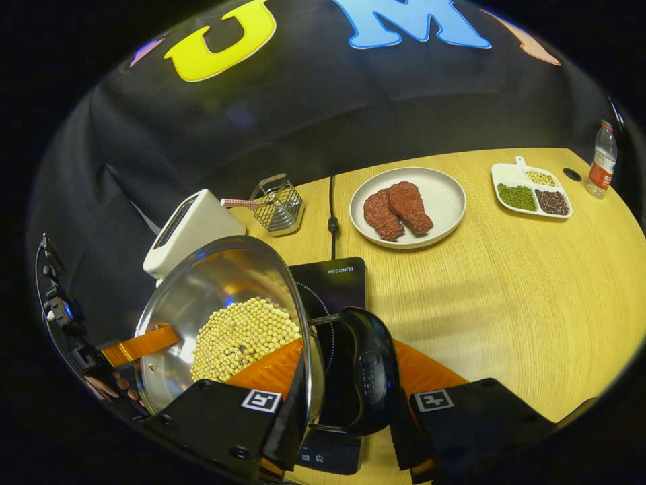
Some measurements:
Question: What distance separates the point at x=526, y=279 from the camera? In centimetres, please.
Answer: 19.2 cm

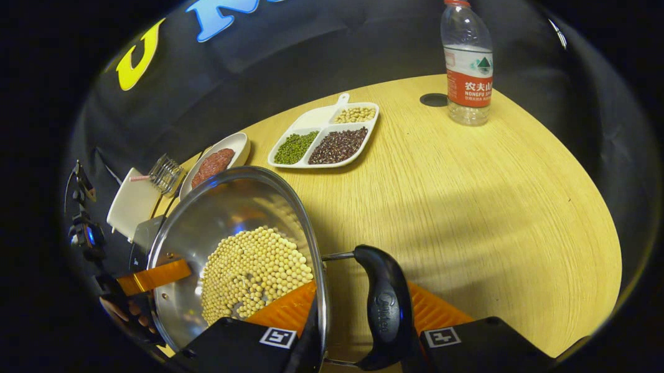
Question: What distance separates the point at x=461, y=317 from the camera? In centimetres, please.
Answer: 6.4 cm

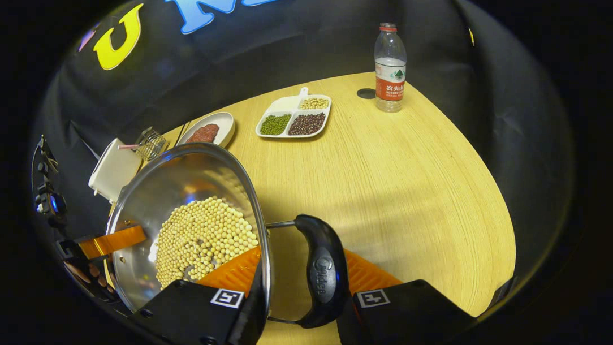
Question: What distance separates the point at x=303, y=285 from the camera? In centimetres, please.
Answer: 19.7 cm

